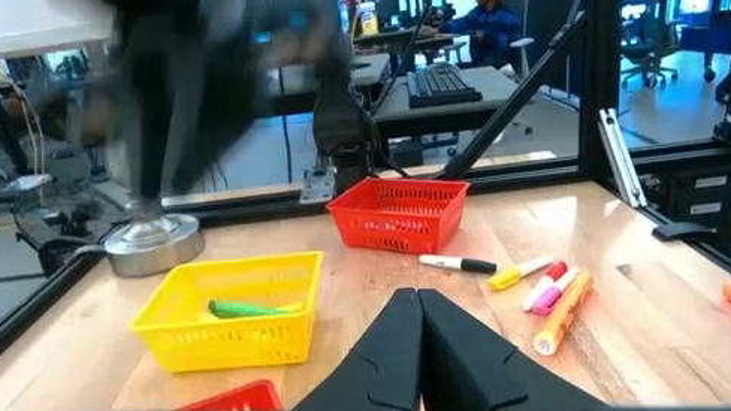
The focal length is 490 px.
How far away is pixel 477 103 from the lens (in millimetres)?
1005

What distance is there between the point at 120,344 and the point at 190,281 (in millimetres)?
89

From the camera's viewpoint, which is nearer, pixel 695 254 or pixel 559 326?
pixel 559 326

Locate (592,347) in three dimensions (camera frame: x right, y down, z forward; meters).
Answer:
(0.182, 0.114, 0.382)

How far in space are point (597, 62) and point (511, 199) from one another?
215 millimetres

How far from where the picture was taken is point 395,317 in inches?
3.45

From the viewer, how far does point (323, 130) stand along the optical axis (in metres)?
0.683

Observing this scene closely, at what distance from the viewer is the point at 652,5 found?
384.0 centimetres

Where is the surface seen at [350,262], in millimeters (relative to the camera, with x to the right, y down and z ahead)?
(-18, 68, 573)

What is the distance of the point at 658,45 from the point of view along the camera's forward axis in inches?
153.12

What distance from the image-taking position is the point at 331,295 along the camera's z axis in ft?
1.669

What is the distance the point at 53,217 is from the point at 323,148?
2.196m

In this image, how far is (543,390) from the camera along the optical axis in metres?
0.060

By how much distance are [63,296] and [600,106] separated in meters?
0.742

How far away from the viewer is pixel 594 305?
43.3 cm

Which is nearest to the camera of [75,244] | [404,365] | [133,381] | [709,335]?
[404,365]

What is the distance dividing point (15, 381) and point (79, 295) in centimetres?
15.8

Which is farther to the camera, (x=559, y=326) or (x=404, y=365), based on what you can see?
(x=559, y=326)

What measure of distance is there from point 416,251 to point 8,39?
469 millimetres

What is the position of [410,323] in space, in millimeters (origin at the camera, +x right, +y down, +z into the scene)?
(8, 21, 85)

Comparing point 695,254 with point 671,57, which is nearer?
point 695,254

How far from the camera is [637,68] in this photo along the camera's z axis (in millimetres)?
3936

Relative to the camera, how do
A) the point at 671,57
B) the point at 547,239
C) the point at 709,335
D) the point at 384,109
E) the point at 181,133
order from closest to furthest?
the point at 181,133
the point at 709,335
the point at 547,239
the point at 384,109
the point at 671,57
